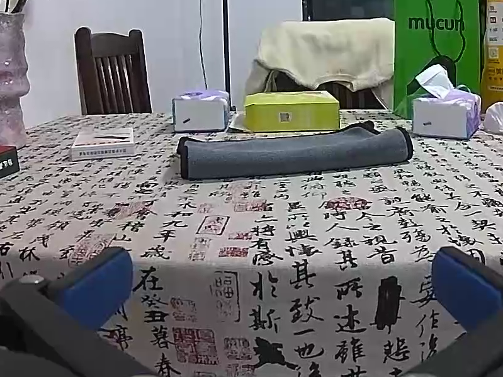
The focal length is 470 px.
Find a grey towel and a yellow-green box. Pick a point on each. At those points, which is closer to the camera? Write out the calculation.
Grey towel: at (296, 151), depth ≈ 56.1 cm
Yellow-green box: at (293, 111), depth ≈ 82.9 cm
Depths: 56.1 < 82.9
Closer to the camera: grey towel
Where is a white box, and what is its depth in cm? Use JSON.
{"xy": [102, 144], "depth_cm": 65.9}
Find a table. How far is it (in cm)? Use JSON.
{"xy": [349, 238], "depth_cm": 36.9}
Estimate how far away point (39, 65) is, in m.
1.003
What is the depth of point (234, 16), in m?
2.222
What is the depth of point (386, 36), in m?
1.757
